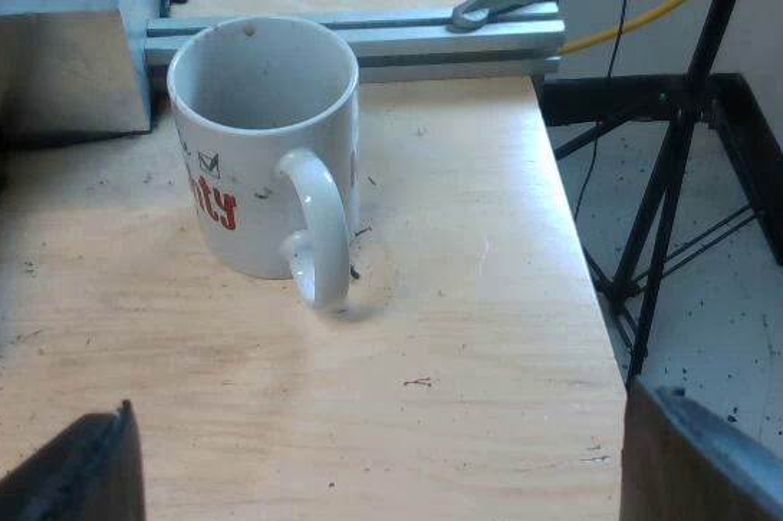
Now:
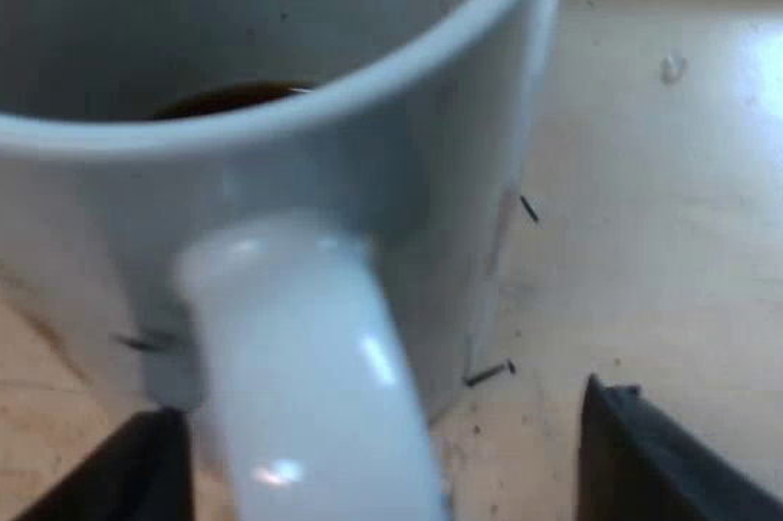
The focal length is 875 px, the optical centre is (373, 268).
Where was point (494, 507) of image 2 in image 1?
[369, 267]
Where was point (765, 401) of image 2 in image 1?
[459, 227]
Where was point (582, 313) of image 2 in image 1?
[394, 209]
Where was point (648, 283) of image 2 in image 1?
[417, 197]
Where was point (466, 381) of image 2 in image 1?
[355, 233]
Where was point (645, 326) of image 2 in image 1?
[417, 210]
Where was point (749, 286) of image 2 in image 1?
[453, 194]
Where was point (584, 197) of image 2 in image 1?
[391, 172]
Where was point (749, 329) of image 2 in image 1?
[454, 207]
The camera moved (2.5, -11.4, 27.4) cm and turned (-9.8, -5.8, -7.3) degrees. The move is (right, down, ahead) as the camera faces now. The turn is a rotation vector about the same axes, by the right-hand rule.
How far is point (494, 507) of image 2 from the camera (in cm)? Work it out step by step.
Match in image 1: (369, 267)
Lens distortion: small
With the camera's turn undone = (369, 267) rotated by (9.8, 5.8, 7.3) degrees = (468, 121)
Shift in y = 121 - 507 = -386 px
Pixels from centre = 121 - 268 = -147 px
Depth = (focal length * move down - pixels from centre * move ahead) / shift = (875 * (-11.4) - (-147) * 27.4) / (-386) = (-9975 - (-4027.8)) / (-386) = -5947.2 / (-386) = 15.4 cm
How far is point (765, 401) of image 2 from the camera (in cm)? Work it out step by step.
Match in image 1: (459, 227)
Lens distortion: small
With the camera's turn undone = (459, 227) rotated by (9.8, 5.8, 7.3) degrees = (567, 90)
Shift in y = 90 - 401 = -311 px
Pixels from centre = 90 - 268 = -178 px
Depth = (focal length * move down - pixels from centre * move ahead) / shift = (875 * (-11.4) - (-178) * 27.4) / (-311) = (-9975 - (-4877.2)) / (-311) = -5097.8 / (-311) = 16.4 cm
